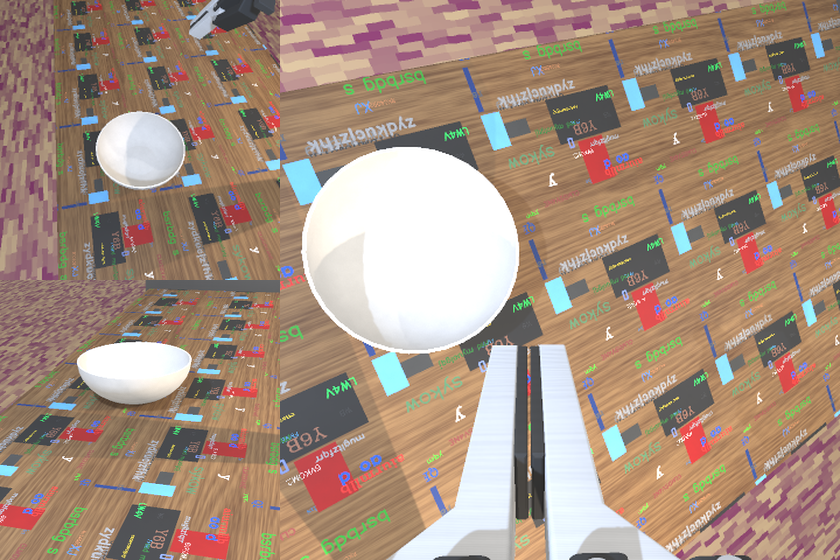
**What's the range from the camera to the bowl at 409,250? I need it in inches. Digits only.**
15

**What's the range from the camera to the point at 764,169? I need it in inches. Digits only.**
25

**What's the range from the camera to the point at 629,491? I need it in inches. Digits only.**
20

**What's the range from the camera to the point at 583,90? I need it in inches. Digits only.**
19

**What's the range from the camera to the point at 346,364? I need it in inches. Digits only.**
14

**What's the range from the camera to the point at 715,211? I need it in inches. Digits only.**
23

